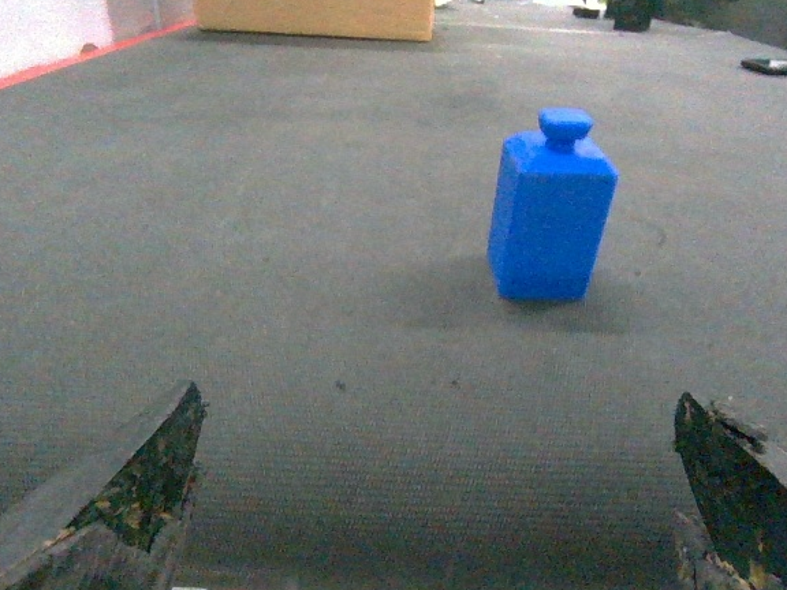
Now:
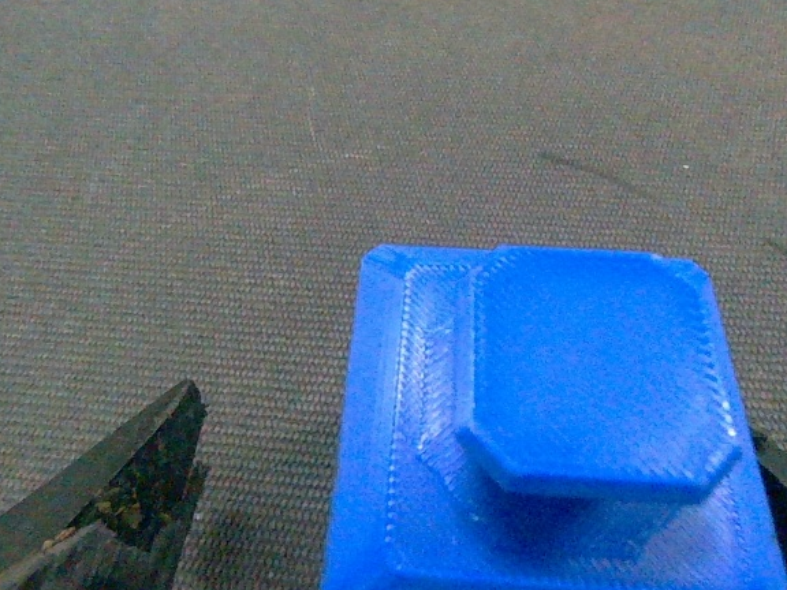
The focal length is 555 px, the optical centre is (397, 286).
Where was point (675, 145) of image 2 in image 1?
hidden
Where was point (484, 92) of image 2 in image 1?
hidden
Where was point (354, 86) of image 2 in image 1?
[447, 172]
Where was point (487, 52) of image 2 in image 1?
hidden
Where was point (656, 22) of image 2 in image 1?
hidden
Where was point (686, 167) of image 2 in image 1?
hidden
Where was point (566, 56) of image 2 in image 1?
hidden
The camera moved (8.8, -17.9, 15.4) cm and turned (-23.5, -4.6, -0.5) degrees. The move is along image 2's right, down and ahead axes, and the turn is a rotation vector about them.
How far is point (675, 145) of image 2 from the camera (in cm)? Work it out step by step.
Same point in image 1: hidden, so can't triangulate
Depth ≈ 18.1 cm
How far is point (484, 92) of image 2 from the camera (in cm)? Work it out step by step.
Same point in image 1: hidden, so can't triangulate
Depth ≈ 20.0 cm
